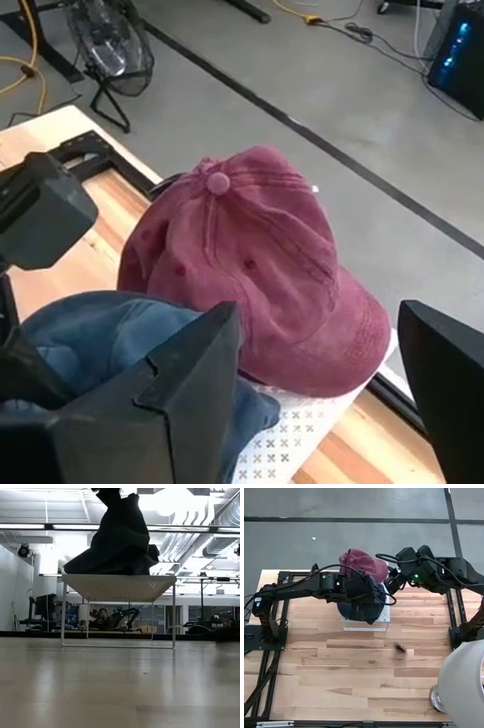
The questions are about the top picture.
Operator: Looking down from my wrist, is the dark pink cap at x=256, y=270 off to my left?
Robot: yes
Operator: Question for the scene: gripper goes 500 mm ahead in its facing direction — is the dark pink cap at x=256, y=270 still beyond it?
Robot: no
